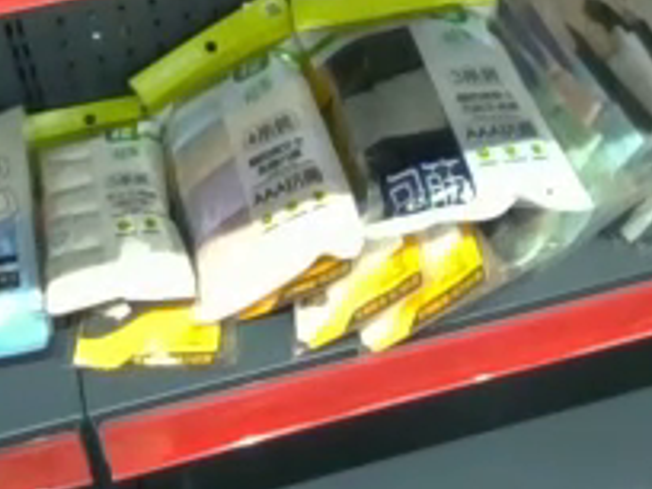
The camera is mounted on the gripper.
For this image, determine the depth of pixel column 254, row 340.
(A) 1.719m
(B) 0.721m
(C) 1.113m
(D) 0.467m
B

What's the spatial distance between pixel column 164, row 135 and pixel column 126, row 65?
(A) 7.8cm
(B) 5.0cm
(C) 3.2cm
A

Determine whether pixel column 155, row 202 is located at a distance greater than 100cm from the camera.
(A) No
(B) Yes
A

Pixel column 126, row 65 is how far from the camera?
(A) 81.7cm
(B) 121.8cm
A

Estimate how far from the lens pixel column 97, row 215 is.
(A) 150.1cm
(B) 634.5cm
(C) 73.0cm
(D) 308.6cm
C

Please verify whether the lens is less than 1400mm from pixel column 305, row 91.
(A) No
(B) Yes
B

